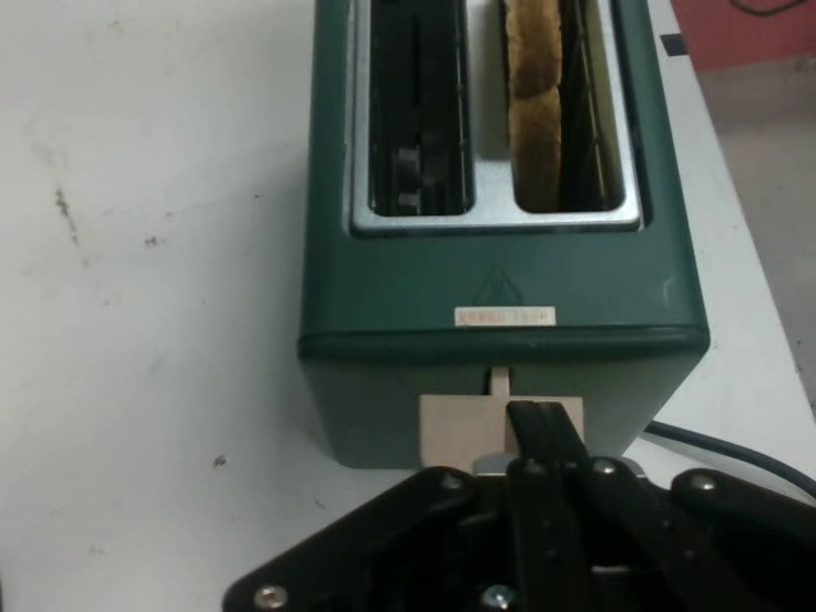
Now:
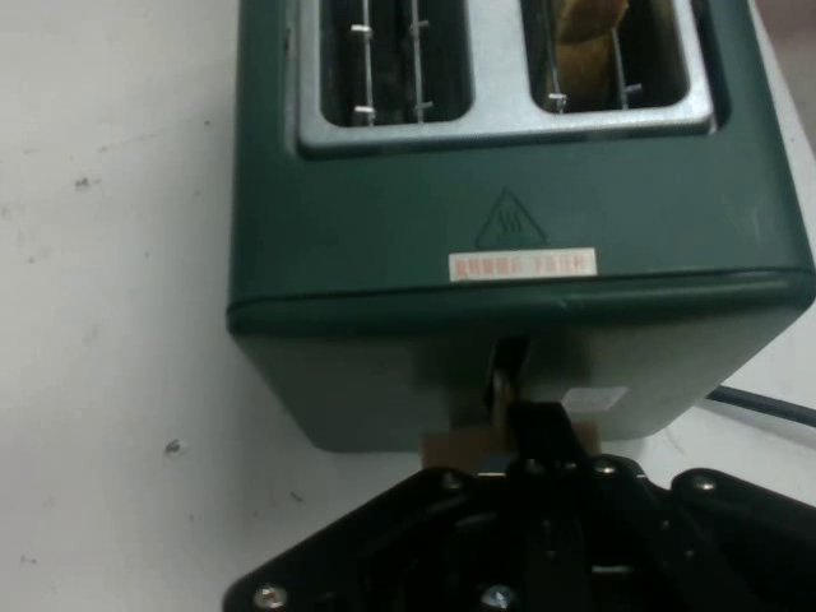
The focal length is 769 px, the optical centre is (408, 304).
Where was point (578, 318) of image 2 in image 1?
[542, 354]
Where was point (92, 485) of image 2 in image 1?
[151, 489]
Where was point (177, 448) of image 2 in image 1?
[224, 461]
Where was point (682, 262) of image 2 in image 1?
[615, 318]
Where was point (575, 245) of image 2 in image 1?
[542, 304]
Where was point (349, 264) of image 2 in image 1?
[385, 311]
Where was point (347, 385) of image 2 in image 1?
[374, 402]
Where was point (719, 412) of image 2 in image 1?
[669, 448]
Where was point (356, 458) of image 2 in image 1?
[370, 475]
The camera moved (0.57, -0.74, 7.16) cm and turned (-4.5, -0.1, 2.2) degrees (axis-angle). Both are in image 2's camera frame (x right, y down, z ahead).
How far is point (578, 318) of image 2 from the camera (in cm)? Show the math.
Match in image 1: (542, 354)
Lens distortion: small
Corrected for the turn = (542, 354) rotated by (4.5, 0.1, -2.2) degrees = (544, 288)
Parallax in x = 544 - 578 = -34 px
Pixels from centre = 544 - 408 = 136 px
Depth = (focal length * move right - pixels from centre * move ahead) / parallax = (769 * 0.57 - 136 * 7.16) / (-34) = (438.33 - 973.76) / (-34) = -535.43 / (-34) = 15.7 cm
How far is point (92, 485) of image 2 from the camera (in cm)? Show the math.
Match in image 1: (151, 489)
Lens distortion: small
Corrected for the turn = (151, 489) rotated by (4.5, 0.1, -2.2) degrees = (163, 436)
Parallax in x = 163 - 92 = 71 px
Pixels from centre = 163 - 408 = -245 px
Depth = (focal length * move right - pixels from centre * move ahead) / parallax = (769 * 0.57 - (-245) * 7.16) / 71 = (438.33 - (-1754.2)) / 71 = 2192.53 / 71 = 30.9 cm
